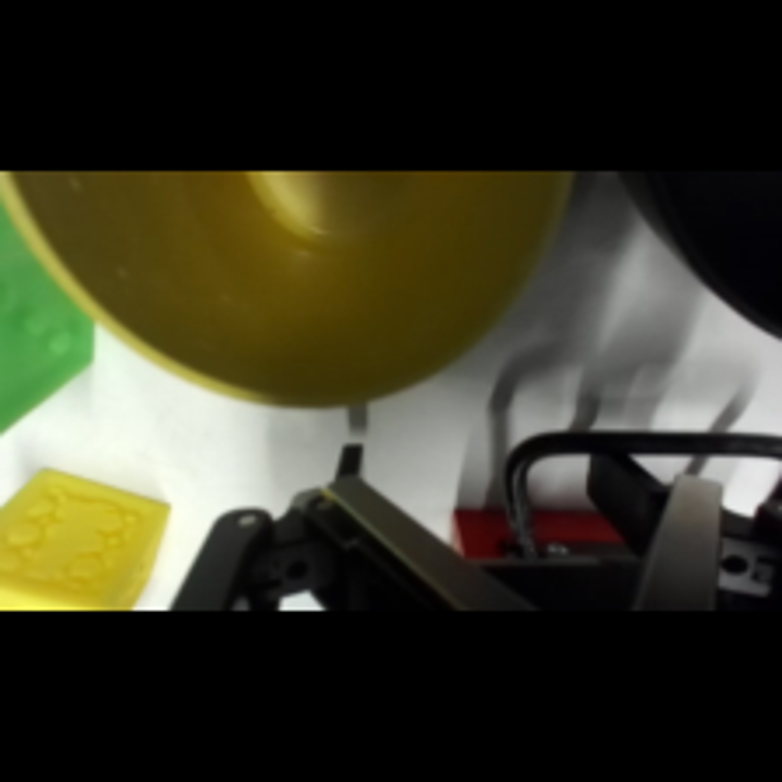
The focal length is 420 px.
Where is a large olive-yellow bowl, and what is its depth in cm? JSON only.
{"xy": [298, 281], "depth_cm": 11.5}
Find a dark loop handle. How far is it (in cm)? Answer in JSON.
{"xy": [584, 452], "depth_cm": 13.6}
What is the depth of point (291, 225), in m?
0.13
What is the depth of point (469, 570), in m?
0.08
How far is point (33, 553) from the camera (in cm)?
15.8
